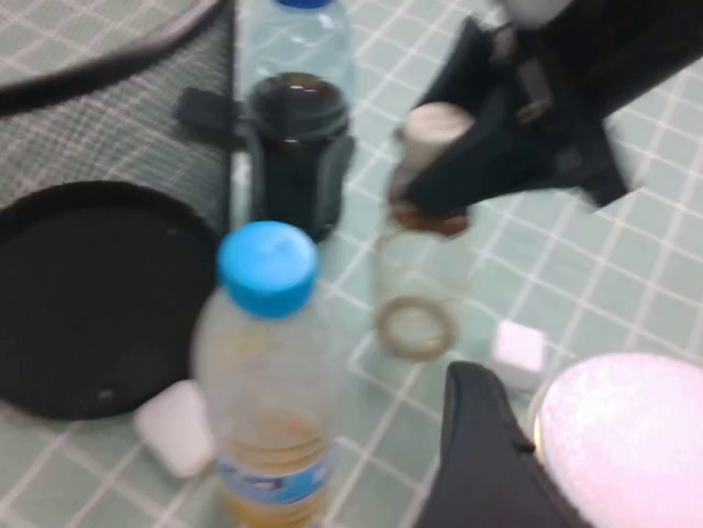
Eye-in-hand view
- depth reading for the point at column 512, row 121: 25.1 centimeters
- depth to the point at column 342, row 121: 40.7 centimeters
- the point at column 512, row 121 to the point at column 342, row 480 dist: 23.8 centimeters
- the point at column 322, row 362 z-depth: 24.4 centimeters
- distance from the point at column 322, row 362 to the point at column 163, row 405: 18.2 centimeters
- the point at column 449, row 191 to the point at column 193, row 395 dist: 20.5 centimeters
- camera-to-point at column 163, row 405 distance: 39.0 centimeters
